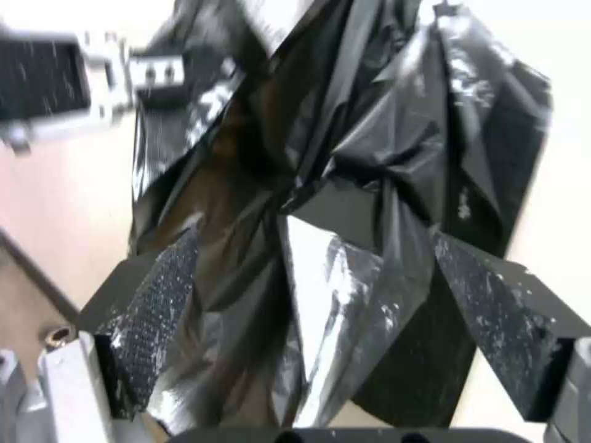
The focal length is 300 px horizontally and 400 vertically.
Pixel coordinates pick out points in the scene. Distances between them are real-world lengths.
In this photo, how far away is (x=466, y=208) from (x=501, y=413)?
0.671ft

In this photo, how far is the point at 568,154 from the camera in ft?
0.852

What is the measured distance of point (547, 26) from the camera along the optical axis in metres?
0.249

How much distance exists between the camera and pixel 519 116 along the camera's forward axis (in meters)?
0.229

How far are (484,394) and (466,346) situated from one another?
0.091m

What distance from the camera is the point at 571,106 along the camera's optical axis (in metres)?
0.252

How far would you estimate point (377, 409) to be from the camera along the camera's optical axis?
13.62 inches

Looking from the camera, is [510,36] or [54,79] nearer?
[54,79]

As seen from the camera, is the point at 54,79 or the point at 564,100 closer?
the point at 54,79

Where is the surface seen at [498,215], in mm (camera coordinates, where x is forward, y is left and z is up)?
(247, -166, 4)

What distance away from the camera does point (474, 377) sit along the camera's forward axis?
340mm

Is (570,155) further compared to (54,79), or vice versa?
(570,155)

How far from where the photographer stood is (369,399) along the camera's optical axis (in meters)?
0.347

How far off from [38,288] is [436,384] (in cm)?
109.6

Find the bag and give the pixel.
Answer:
(369, 160)

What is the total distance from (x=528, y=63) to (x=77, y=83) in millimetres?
339

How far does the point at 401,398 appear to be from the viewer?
0.329m

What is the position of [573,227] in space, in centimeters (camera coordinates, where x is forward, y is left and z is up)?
(26.9, -24.9, -0.4)
